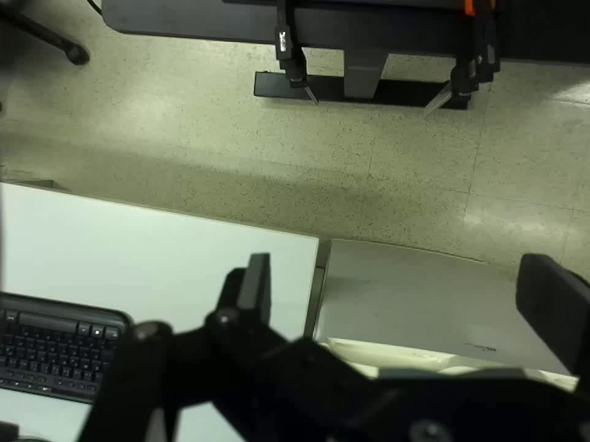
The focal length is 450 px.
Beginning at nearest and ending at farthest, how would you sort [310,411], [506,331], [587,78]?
[310,411], [506,331], [587,78]

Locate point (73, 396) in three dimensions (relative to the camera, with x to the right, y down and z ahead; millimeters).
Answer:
(-408, 326, 847)

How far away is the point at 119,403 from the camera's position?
0.085 m

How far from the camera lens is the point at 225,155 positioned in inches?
59.71

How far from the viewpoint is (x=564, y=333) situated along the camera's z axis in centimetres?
13.1

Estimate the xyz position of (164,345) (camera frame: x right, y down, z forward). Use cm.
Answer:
(-2.9, 2.8, 10.2)

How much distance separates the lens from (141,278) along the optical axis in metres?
0.790

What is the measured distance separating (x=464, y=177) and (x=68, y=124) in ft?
4.394

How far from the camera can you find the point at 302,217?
4.912ft

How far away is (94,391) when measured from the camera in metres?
0.839

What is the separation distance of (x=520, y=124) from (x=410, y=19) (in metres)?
1.074

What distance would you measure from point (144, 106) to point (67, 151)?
32.0cm

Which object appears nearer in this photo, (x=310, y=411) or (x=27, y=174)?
(x=310, y=411)

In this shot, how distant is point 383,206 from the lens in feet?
4.774

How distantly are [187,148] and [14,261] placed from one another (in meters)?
0.794

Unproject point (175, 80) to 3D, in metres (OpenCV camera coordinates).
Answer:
(-0.396, -0.467, 1.515)

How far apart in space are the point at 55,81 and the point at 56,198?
3.215 feet

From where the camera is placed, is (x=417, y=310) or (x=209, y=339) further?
(x=417, y=310)

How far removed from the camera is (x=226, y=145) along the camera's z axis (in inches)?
59.55

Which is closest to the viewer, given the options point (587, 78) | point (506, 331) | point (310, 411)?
point (310, 411)

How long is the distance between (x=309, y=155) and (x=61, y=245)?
852 millimetres

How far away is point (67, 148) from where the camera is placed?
159.0 cm

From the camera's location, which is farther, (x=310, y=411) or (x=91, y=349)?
(x=91, y=349)
